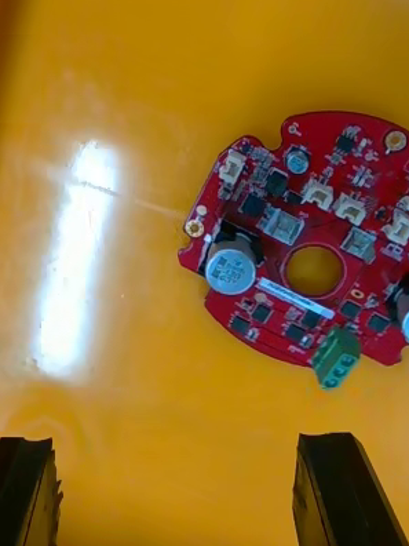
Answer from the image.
(1) Could you tell me how far apart the surface at (130, 134) and the circuit board @ (325, 246) really are? Tell me briefly.
Solution: Just about 7.5cm.
(2) Can you measure the surface at (62, 51) to the surface at (91, 360)? Tell me briefly.
Solution: They're about 11.2cm apart.
(3) what is distance of the surface at (232, 319) to the camera
Tell me briefly.
Solution: 19.6cm, roughly.
(4) From the surface at (333, 321), how far is the surface at (175, 237)? Tell me briefly.
Solution: ~6.2cm
